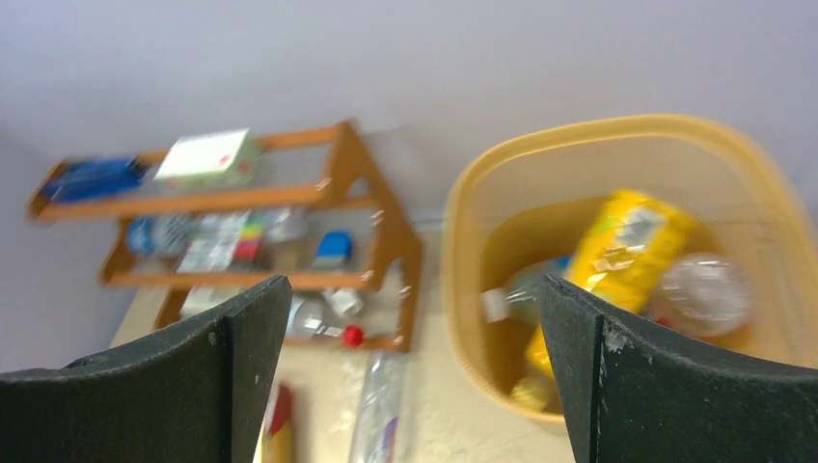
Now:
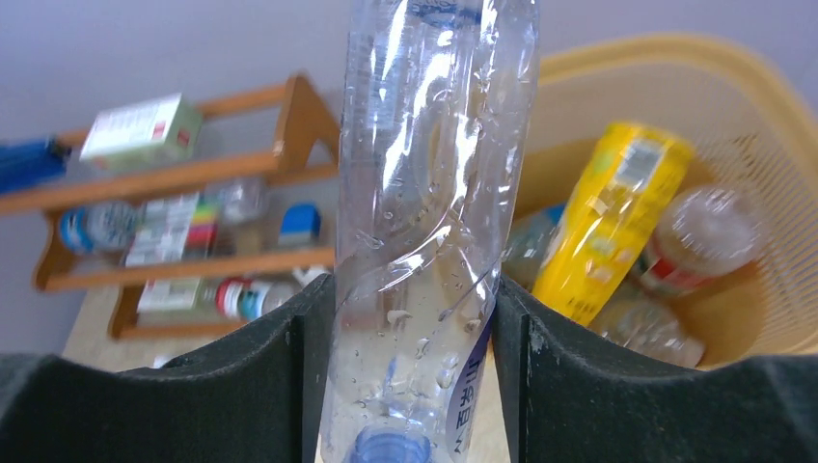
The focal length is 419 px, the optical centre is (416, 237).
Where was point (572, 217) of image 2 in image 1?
[577, 269]
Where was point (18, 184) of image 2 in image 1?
[102, 193]
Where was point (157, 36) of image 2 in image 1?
[231, 78]
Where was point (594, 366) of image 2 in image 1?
on the gripper
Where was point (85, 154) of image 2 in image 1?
[159, 175]
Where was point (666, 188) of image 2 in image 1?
[664, 252]
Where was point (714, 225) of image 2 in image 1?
[704, 290]
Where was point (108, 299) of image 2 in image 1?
[157, 299]
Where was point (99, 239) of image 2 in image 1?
[159, 245]
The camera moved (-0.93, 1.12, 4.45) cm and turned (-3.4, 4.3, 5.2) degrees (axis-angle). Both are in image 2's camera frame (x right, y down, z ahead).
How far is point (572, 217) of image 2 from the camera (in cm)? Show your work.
Match in image 1: (577, 269)
Lens distortion: small
Without the rotation = (577, 269) rotated by (3.4, -4.3, -5.2) degrees = (543, 231)
Shift in x = 543 - 572 = -29 px
Pixels from centre = 543 - 416 = 127 px
Depth = (focal length * move right - pixels from centre * move ahead) / shift = (419 * (-0.93) - 127 * 4.45) / (-29) = (-389.67 - 565.15) / (-29) = -954.82 / (-29) = 32.9 cm
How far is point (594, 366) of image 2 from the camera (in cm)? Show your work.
Match in image 1: it moves with the camera, so can't triangulate
Estimated depth: about 6.9 cm
